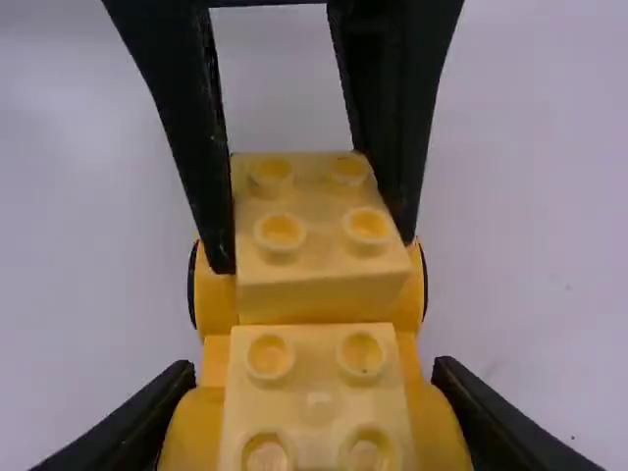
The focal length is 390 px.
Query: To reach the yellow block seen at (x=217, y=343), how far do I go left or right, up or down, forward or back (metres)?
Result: left 0.023 meters, up 0.012 meters and back 0.001 meters
